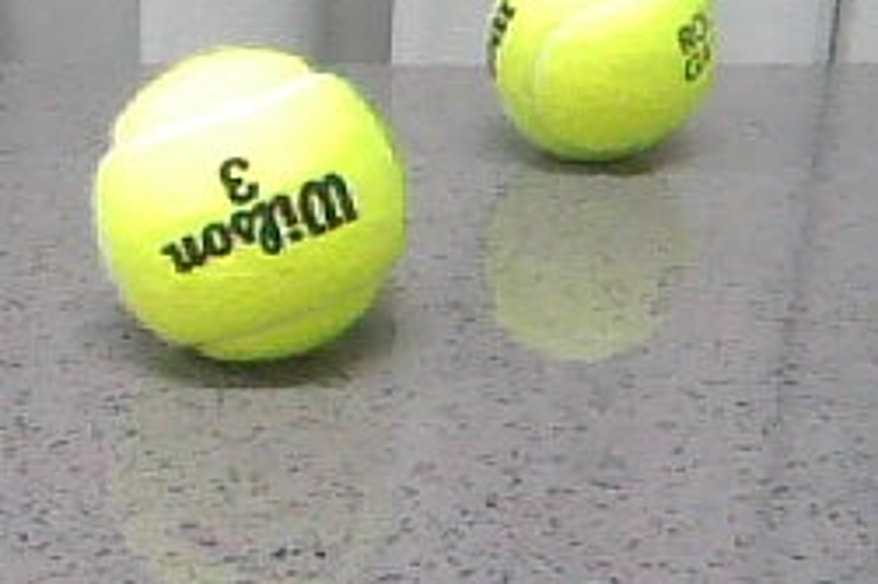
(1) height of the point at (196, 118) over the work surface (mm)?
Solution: approximately 60 millimeters
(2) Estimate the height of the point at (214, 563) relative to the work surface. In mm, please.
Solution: approximately 0 millimeters
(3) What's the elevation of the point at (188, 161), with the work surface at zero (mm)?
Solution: approximately 53 millimeters
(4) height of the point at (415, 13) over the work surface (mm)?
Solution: approximately 24 millimeters
